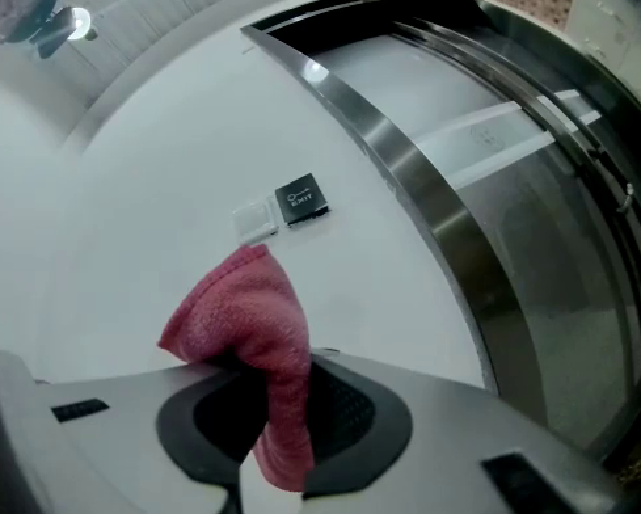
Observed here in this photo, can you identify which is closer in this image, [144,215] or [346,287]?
[346,287]

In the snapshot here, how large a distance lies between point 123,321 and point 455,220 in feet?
2.492

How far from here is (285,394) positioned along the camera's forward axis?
0.287 feet

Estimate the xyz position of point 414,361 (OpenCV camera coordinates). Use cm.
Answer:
(13.5, 14.6, 25.6)

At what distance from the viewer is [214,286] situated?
0.078 metres

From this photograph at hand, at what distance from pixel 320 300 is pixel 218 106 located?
0.753 meters

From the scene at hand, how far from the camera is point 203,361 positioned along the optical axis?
76 millimetres

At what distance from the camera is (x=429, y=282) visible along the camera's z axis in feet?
0.926

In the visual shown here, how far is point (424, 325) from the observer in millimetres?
267

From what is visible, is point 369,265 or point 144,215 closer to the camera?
point 369,265

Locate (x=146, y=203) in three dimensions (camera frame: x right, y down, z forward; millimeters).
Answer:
(-547, -164, 465)

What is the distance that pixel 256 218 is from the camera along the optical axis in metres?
0.361

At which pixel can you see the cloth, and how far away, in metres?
(249, 316), 0.077 metres

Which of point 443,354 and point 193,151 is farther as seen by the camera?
point 193,151

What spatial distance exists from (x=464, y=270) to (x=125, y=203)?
966 mm

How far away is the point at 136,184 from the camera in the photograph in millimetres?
516

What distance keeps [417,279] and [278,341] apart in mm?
261

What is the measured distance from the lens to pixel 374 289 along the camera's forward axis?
0.296 meters
